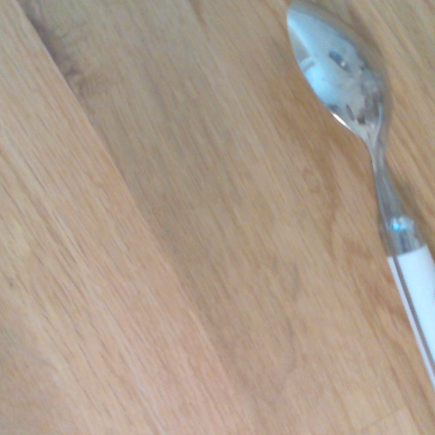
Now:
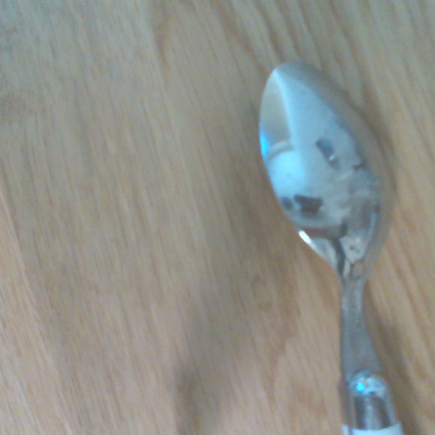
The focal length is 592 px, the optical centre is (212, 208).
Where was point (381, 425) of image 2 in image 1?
[416, 247]
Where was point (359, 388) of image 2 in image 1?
[395, 227]
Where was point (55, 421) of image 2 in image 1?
[183, 309]
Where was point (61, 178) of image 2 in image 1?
[146, 129]
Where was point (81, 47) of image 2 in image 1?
[140, 26]
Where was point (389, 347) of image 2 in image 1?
[407, 197]
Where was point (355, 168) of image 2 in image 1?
[361, 68]
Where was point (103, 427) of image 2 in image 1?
[219, 304]
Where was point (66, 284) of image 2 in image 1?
[168, 207]
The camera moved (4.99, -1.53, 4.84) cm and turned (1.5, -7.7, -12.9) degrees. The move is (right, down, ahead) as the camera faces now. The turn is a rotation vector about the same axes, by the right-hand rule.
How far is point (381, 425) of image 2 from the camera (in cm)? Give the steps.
Match in image 1: (416, 247)
Lens distortion: small
Corrected for the turn = (416, 247) rotated by (-1.5, 7.7, 12.9) degrees = (493, 322)
Parallax in x = 493 - 381 = 112 px
Pixels from centre = 493 - 212 = 281 px
Depth = (focal length · move right - pixels from centre · move ahead) / parallax = (592 · 4.99 - 281 · 4.84) / 112 = (2954.08 - 1360.04) / 112 = 1594.04 / 112 = 14.2 cm
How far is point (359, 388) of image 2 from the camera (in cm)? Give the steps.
Match in image 1: (395, 227)
Lens distortion: small
Corrected for the turn = (395, 227) rotated by (-1.5, 7.7, 12.9) degrees = (475, 296)
Parallax in x = 475 - 359 = 116 px
Pixels from centre = 475 - 212 = 263 px
Depth = (focal length · move right - pixels from centre · move ahead) / parallax = (592 · 4.99 - 263 · 4.84) / 116 = (2954.08 - 1272.92) / 116 = 1681.16 / 116 = 14.5 cm
